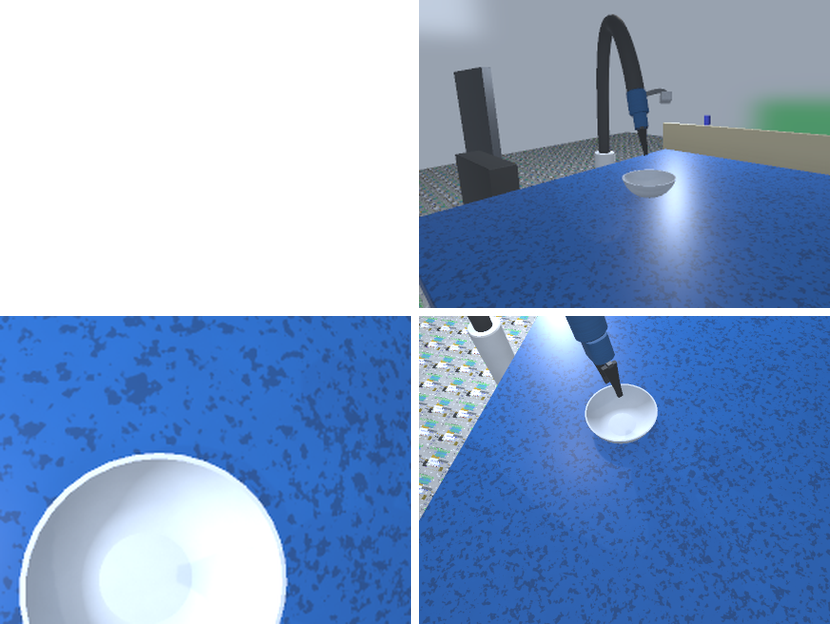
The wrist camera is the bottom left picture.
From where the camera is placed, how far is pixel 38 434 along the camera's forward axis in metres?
0.23

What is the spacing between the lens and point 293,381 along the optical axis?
298mm

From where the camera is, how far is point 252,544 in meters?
0.24

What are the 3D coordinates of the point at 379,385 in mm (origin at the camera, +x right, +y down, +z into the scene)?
(155, -78, 329)

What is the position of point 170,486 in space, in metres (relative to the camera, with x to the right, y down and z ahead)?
(-0.021, 0.010, 0.235)

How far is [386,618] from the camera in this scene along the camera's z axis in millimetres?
317

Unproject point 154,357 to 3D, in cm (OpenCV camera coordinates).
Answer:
(-3.3, -7.7, 26.3)

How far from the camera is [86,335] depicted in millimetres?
248

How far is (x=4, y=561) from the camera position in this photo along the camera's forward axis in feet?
0.72

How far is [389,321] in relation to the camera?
13.49 inches

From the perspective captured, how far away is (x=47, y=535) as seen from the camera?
196 millimetres

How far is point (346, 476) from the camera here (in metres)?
0.31
